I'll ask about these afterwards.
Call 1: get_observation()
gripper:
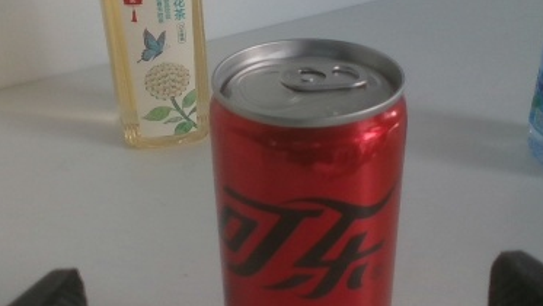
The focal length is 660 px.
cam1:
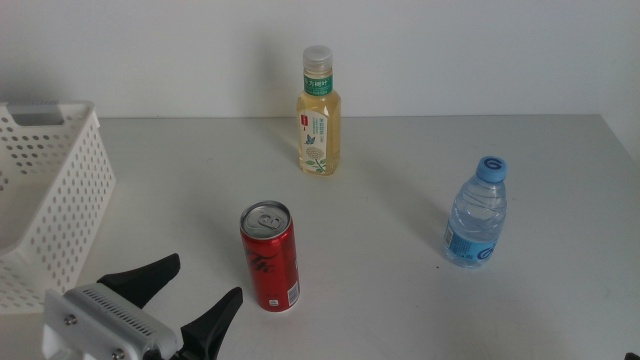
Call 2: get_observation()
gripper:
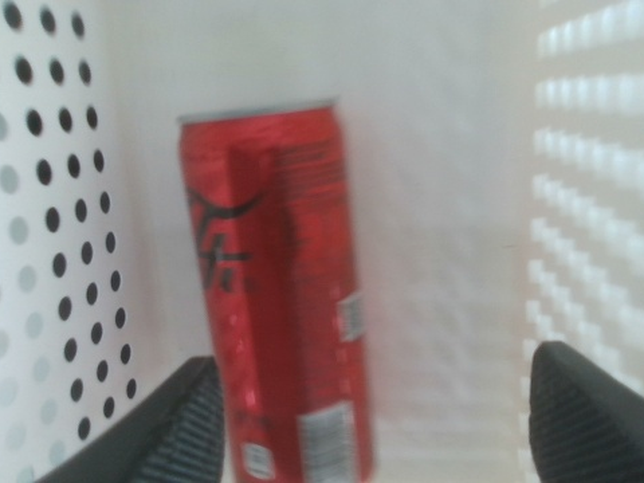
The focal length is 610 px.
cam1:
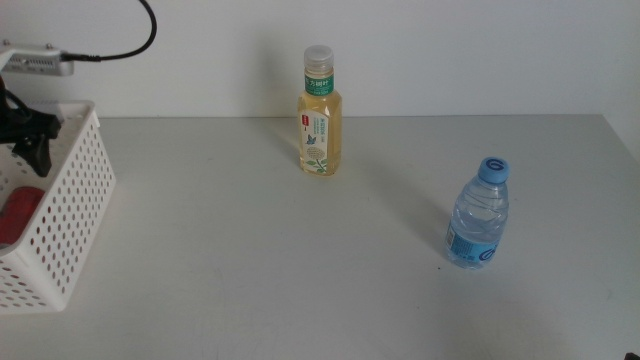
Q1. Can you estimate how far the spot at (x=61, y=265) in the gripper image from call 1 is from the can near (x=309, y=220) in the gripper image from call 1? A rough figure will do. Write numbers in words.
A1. twenty-one centimetres

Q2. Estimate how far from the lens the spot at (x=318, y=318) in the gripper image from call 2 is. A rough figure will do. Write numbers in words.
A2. nineteen centimetres

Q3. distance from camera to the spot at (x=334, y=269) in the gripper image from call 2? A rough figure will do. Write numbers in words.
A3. twenty centimetres

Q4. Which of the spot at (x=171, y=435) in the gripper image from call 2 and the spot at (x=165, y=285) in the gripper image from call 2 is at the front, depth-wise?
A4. the spot at (x=171, y=435) in the gripper image from call 2

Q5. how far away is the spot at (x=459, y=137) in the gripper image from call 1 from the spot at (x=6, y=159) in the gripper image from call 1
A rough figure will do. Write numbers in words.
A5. thirty-one centimetres

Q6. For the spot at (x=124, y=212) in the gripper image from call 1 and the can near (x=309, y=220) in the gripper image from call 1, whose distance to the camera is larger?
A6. the spot at (x=124, y=212) in the gripper image from call 1

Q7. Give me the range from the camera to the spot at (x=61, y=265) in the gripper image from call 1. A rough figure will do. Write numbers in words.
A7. thirty-five centimetres

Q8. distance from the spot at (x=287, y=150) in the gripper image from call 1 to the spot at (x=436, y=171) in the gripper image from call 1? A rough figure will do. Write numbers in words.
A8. twenty-seven centimetres

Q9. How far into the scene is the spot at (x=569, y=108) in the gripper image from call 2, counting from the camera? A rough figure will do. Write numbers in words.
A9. twenty-two centimetres

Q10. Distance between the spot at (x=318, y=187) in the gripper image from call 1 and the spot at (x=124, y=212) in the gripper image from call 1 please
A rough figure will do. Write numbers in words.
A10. twenty-four centimetres

